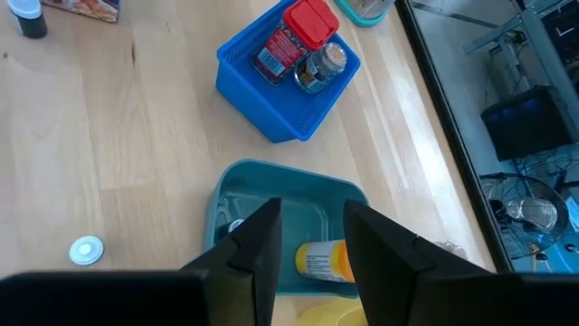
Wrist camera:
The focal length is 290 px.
depth at the spot at (411, 28) (inches): 22
more distant: the spot at (134, 167) or the spot at (546, 55): spot at (546, 55)
measured depth of the spot at (182, 250) (inches): 10
the spot at (54, 39) distance from viewpoint (inches): 10
